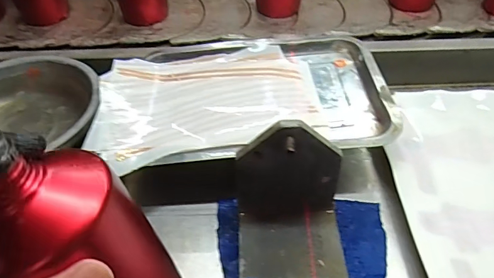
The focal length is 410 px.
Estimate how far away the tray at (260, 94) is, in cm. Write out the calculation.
Opposite edges: (82, 148), (399, 110)
Physical size ≈ 38.2 cm
Apparent size = √((399 - 82)² + (148 - 110)²) = 319 px
Depth = focal length · physical size / apparent size = 410 · 38.2 / 319 = 49.1 cm
